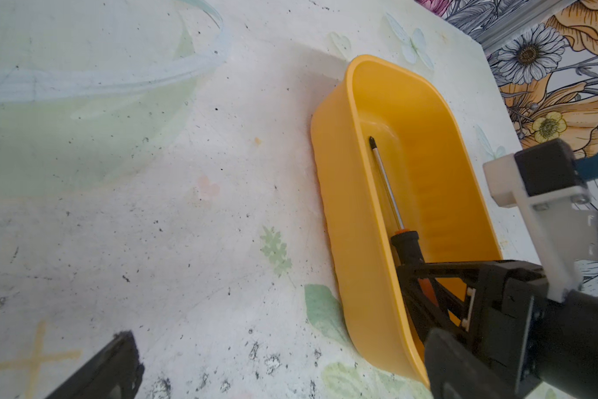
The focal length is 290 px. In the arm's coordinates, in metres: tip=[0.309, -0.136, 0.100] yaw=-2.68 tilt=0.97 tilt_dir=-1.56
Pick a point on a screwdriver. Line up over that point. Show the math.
Screwdriver: at (405, 239)
Where the gripper would land: (196, 331)
Offset right in the picture ≈ 0.183 m
Offset up in the picture ≈ 0.067 m
Picture right, in the arm's axes = (cos(yaw), sin(yaw)) = (cos(-2.68), sin(-2.68)) = (-0.895, -0.445)
Picture up, in the arm's axes = (-sin(yaw), cos(yaw)) = (0.445, -0.895)
Move = offset right × picture right + offset up × picture up = 0.183 × (-0.895, -0.445) + 0.067 × (0.445, -0.895) = (-0.134, -0.141) m
Goal = tip + move = (0.309, -0.136) + (-0.134, -0.141) = (0.175, -0.277) m
Length of the move = √((-0.134)² + (-0.141)²) = 0.195 m
Lined up already (within 0.02 m)? 0.195 ≥ 0.02, so no
